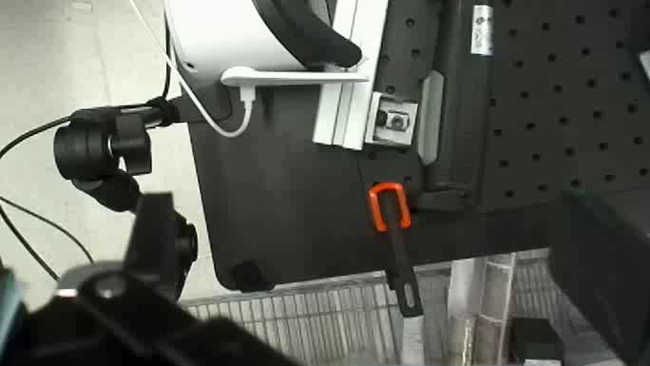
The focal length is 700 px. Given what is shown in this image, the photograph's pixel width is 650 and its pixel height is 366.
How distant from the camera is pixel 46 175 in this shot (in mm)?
1417

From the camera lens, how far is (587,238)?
0.154 m

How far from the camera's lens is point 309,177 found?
2.036 ft

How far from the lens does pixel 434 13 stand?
599 millimetres

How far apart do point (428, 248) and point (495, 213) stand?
64 mm

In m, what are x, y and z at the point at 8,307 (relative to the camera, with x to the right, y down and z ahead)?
(-0.048, 0.019, 0.102)

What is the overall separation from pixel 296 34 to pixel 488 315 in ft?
2.877

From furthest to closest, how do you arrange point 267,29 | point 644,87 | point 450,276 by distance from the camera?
point 450,276 > point 644,87 > point 267,29

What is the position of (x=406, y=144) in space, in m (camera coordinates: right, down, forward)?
(0.067, -0.033, 0.596)

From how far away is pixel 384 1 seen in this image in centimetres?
57.0

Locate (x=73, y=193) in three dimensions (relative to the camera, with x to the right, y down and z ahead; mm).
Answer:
(-527, 23, 1418)

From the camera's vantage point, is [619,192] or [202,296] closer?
[619,192]

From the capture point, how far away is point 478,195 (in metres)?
0.602

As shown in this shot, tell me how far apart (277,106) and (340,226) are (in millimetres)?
120

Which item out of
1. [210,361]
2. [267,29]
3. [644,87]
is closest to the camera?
[210,361]

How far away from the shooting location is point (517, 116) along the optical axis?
0.606 metres

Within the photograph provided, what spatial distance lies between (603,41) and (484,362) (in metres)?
0.770

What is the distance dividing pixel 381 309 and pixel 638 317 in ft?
3.845

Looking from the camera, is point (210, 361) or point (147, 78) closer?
point (210, 361)

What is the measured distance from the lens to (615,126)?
607mm

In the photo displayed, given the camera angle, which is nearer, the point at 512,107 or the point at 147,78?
the point at 512,107

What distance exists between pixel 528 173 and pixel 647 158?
0.095 metres

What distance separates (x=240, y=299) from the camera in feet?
4.337
